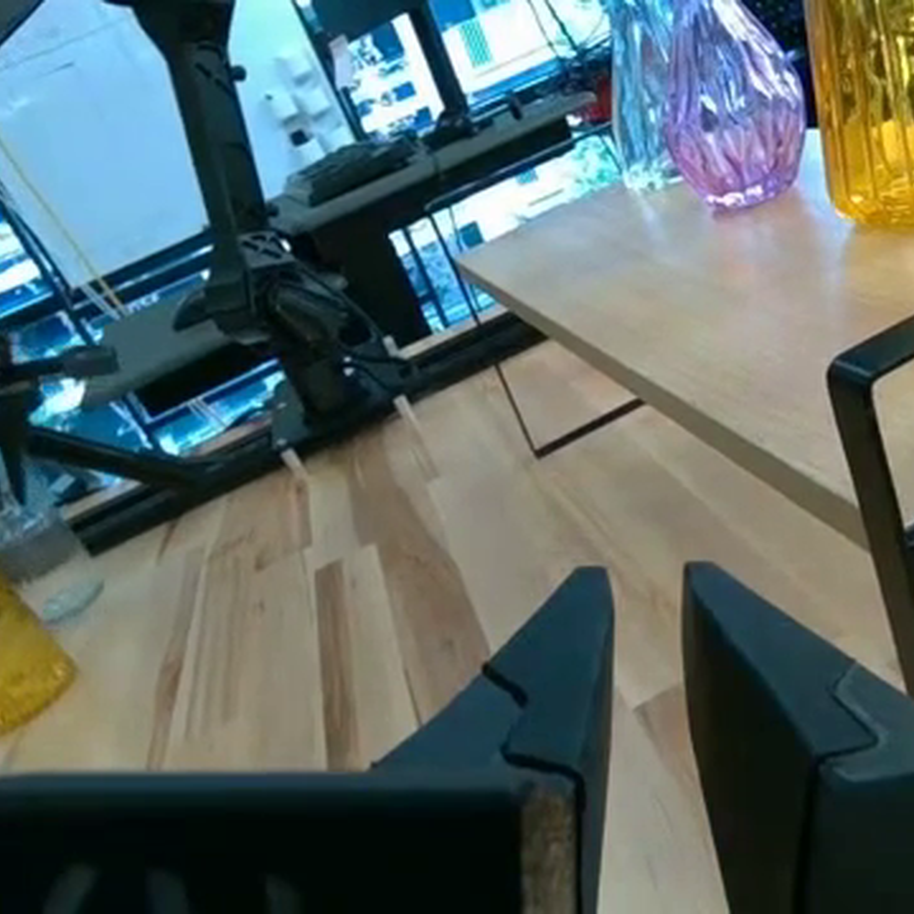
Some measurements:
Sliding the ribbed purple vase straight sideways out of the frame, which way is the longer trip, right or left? Left
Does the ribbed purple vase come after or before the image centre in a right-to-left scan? Before
